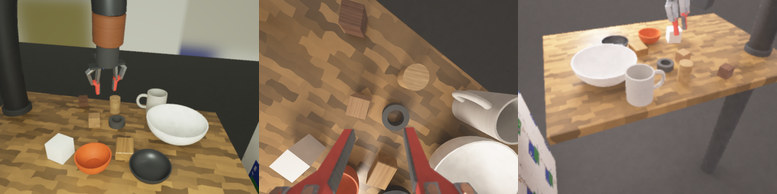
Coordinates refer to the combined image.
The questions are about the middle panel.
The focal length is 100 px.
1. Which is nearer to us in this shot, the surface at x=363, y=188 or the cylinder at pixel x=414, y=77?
cylinder at pixel x=414, y=77
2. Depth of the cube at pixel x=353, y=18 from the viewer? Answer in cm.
13.8
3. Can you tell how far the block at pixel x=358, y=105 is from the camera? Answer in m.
0.158
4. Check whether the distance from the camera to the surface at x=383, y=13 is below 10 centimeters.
No.
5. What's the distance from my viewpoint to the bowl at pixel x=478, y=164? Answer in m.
0.220
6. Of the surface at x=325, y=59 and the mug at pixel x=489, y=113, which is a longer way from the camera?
surface at x=325, y=59
